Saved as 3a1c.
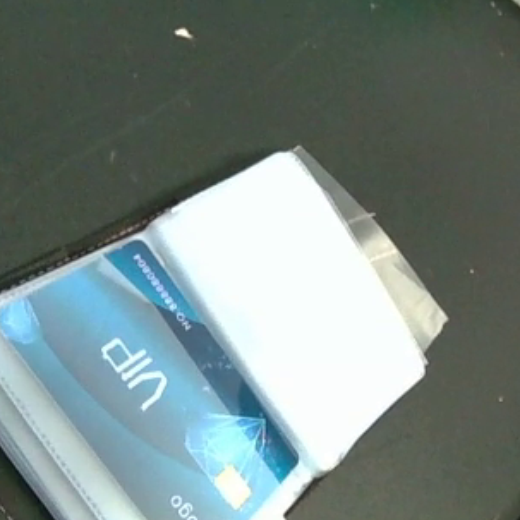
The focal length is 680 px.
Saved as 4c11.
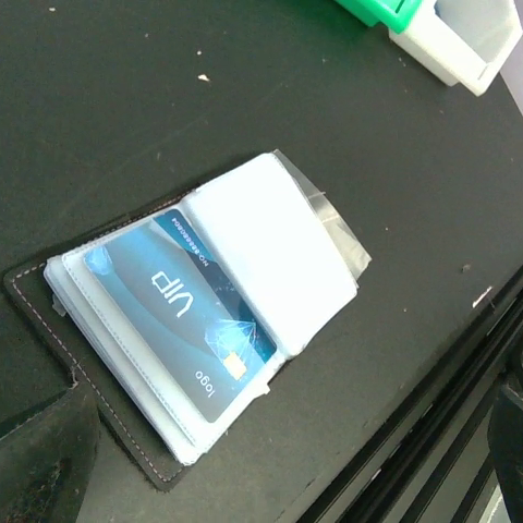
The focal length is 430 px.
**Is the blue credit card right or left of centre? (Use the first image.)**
Left.

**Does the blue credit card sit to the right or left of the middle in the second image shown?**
Left.

